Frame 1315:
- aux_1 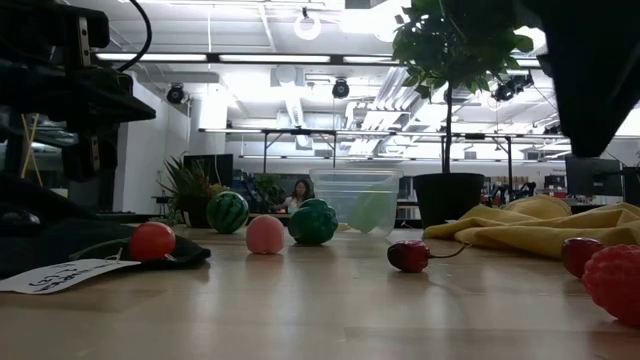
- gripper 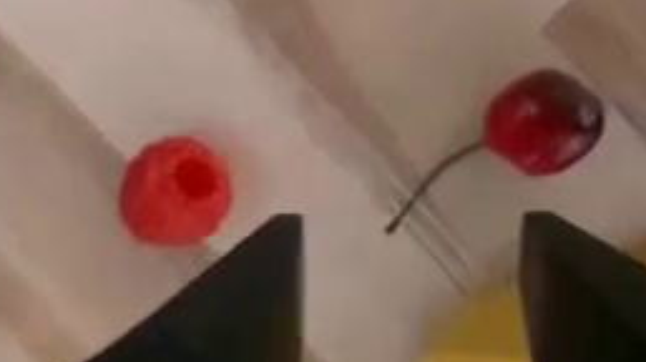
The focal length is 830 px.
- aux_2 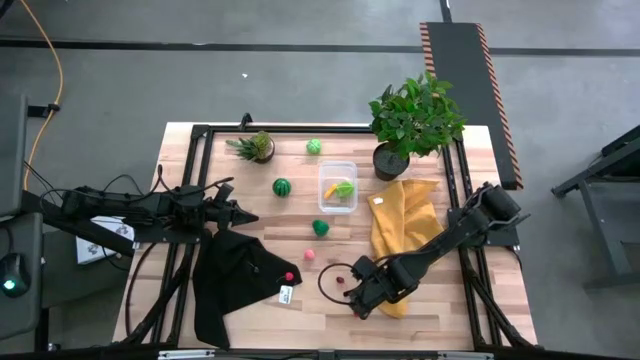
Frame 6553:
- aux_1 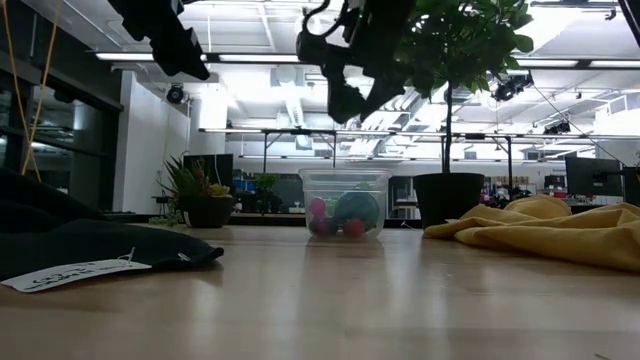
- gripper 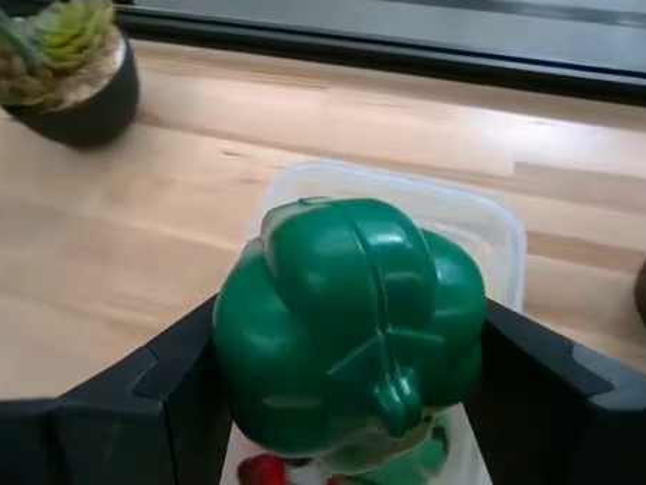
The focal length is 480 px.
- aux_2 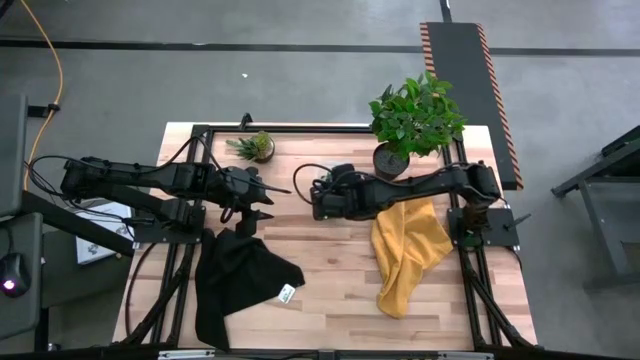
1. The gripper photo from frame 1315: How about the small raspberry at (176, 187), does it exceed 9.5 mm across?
Yep.
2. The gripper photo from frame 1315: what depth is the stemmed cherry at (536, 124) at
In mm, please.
152 mm.
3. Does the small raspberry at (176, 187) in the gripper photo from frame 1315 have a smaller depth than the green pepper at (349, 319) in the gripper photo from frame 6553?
Nope.
